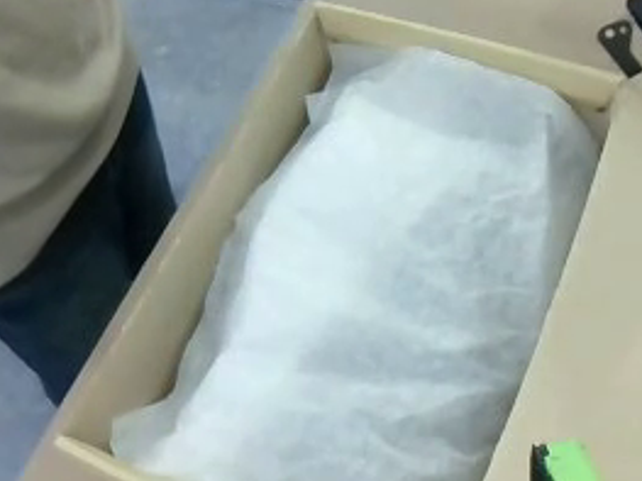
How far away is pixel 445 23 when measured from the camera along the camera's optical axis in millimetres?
707

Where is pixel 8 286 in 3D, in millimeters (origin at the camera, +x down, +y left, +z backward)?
(44, 285, -778)

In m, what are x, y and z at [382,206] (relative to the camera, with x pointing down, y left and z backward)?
(-0.019, -0.034, -0.491)

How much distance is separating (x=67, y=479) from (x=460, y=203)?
1.026ft

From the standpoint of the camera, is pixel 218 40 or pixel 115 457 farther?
pixel 218 40

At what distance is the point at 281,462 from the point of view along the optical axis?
427mm

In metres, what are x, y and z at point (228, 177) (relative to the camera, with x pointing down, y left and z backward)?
(-0.037, 0.054, -0.520)

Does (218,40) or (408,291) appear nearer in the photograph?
(408,291)

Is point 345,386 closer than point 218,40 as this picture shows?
Yes

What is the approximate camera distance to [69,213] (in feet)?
2.55

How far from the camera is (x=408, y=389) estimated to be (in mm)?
452

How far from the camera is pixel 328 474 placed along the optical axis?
0.42 m

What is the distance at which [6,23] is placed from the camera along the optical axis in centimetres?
62.2

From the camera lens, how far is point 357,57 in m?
0.59

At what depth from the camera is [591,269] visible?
463 millimetres

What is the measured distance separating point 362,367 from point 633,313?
15.3 cm

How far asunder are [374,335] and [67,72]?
1.275 ft

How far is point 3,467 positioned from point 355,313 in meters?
1.35

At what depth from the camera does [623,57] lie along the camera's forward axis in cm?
55.7

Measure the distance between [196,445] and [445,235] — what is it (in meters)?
0.17

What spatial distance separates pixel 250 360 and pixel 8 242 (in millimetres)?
372
